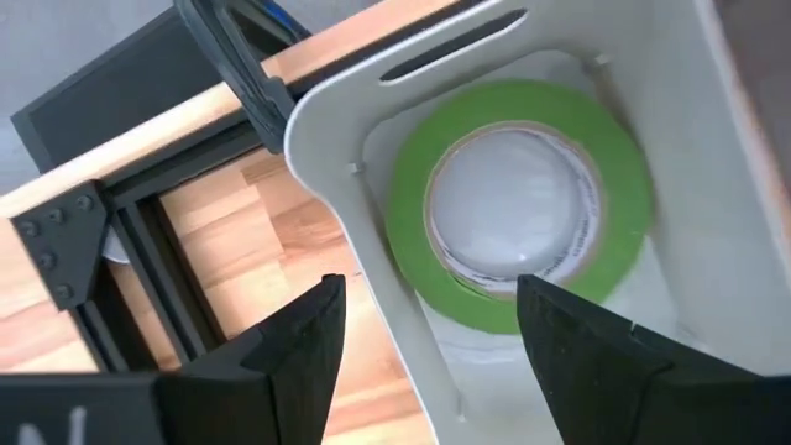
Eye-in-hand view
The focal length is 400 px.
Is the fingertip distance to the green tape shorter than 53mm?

No

